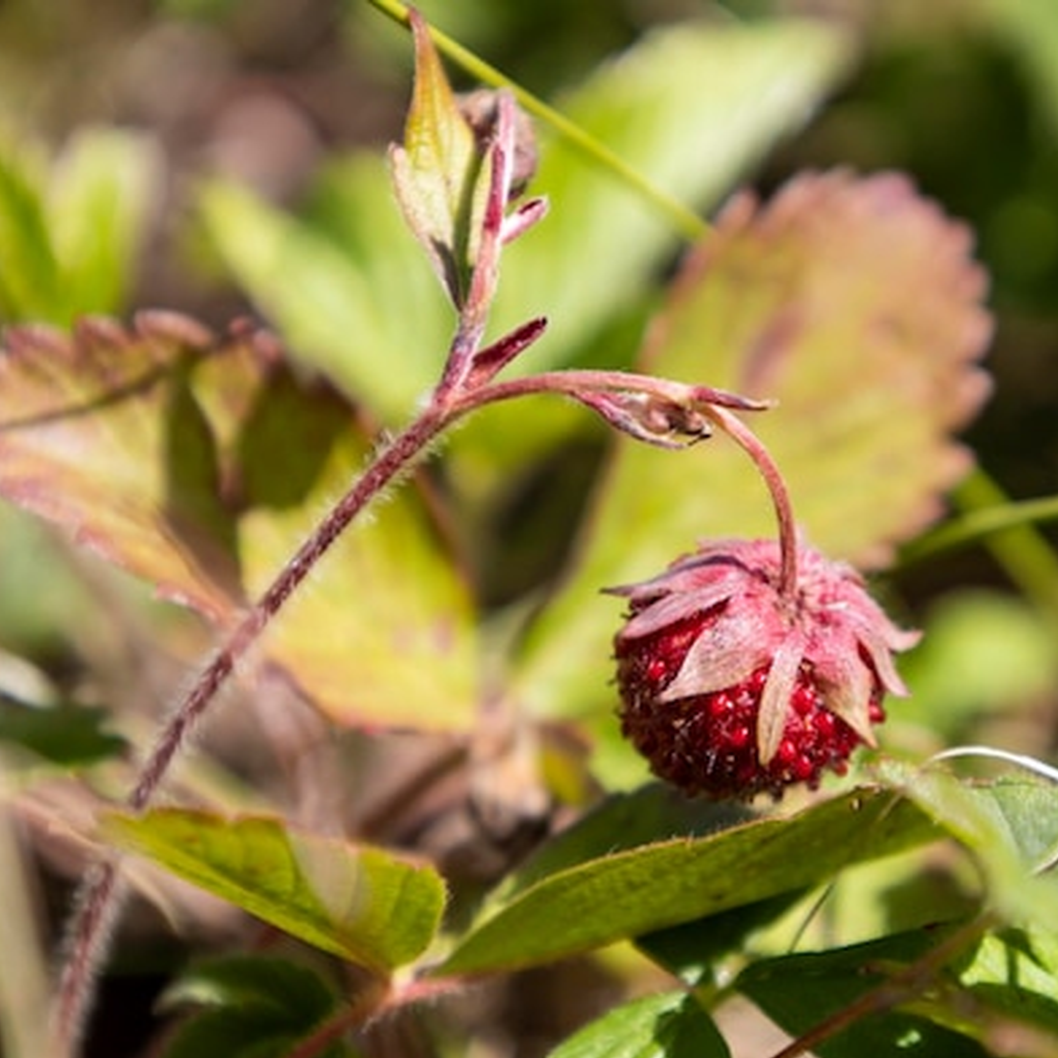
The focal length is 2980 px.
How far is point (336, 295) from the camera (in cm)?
19.0
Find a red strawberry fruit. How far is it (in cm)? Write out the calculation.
Position in the image: (754, 670)
Endpoints: (619, 686), (913, 643)
Apparent size = sqrt((913 - 619)**2 + (686 - 643)**2) = 297 px
True size ~ 1.2 cm
Depth = focal length * true size / apparent size = 2980 * 1.2 / 297 = 12.0 cm
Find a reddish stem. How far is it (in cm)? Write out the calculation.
Position in the image: (282, 589)
Endpoints: (55, 1035), (508, 103)
Apparent size = sqrt((508 - 55)**2 + (1035 - 103)**2) = 1036 px
True size ~ 4.3 cm
Depth = focal length * true size / apparent size = 2980 * 4.3 / 1036 = 12.4 cm
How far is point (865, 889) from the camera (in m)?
0.138
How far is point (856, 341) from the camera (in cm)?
15.7
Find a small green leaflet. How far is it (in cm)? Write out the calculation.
Position in the image: (298, 881)
Endpoints: (103, 816), (435, 927)
Apparent size = sqrt((435 - 103)**2 + (927 - 816)**2) = 350 px
True size ~ 1.3 cm
Depth = focal length * true size / apparent size = 2980 * 1.3 / 350 = 11.1 cm
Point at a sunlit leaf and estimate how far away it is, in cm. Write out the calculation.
Position in the image: (829, 379)
Endpoints: (538, 703), (943, 217)
Apparent size = sqrt((943 - 538)**2 + (703 - 217)**2) = 633 px
True size ~ 3.3 cm
Depth = focal length * true size / apparent size = 2980 * 3.3 / 633 = 15.5 cm
